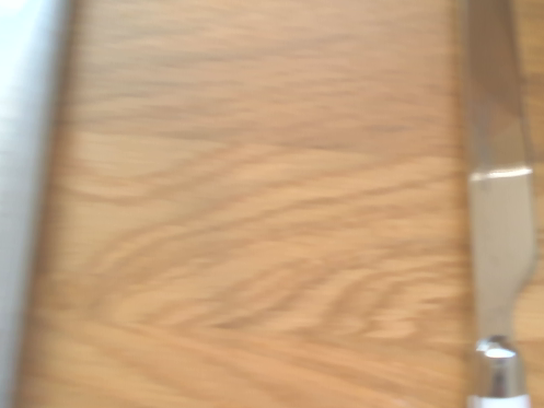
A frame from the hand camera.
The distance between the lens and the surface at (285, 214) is 7.6 inches.
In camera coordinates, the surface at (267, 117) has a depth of 7.6 inches.
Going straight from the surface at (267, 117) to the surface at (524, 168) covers 3.0 inches.
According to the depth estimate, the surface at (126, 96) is 7.7 inches from the camera.
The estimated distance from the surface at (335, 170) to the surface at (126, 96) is 2.5 inches.
